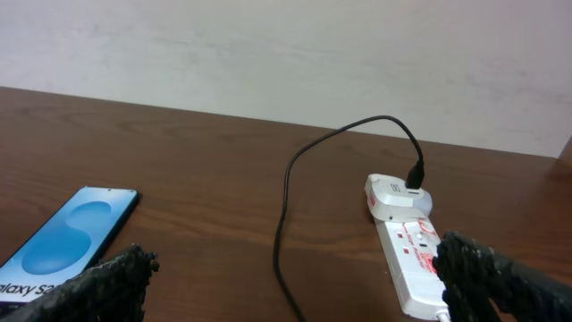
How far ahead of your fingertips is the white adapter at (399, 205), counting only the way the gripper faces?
0.211 metres

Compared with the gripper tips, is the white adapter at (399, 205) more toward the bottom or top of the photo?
top

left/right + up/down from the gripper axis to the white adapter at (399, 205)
right 0.133 metres, down 0.115 metres

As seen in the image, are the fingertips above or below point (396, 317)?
above

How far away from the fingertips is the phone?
0.290 metres

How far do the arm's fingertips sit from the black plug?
0.292 metres

